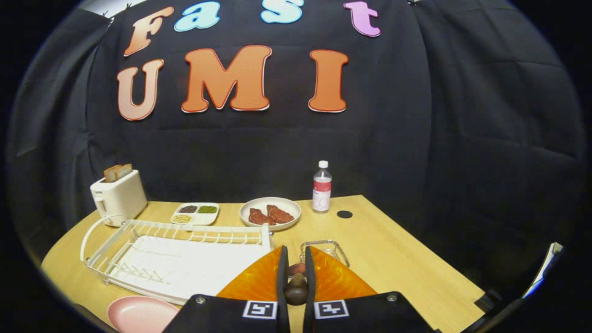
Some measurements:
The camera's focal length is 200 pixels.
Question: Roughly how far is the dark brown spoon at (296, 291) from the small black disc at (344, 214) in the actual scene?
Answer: approximately 0.569 metres

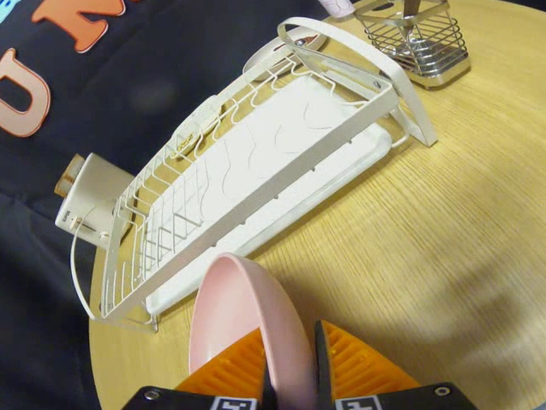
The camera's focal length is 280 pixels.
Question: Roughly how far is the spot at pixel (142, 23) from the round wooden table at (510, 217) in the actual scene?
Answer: approximately 0.789 metres

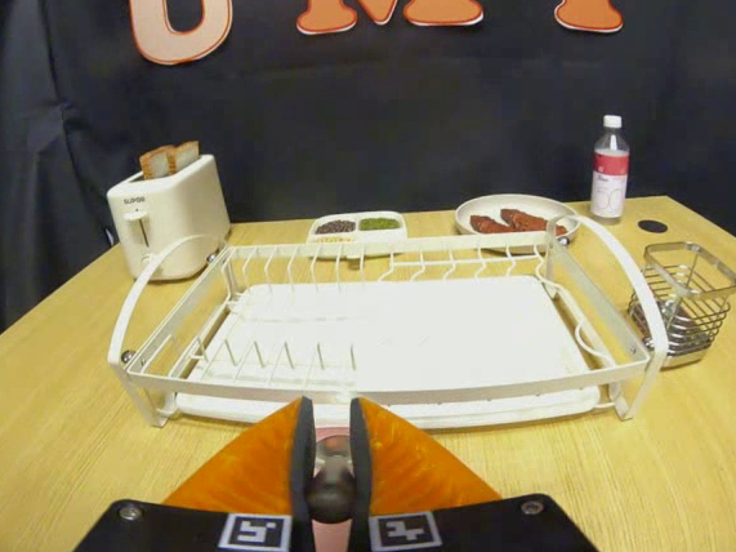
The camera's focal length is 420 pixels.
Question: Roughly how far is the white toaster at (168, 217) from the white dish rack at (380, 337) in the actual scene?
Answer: approximately 0.327 metres

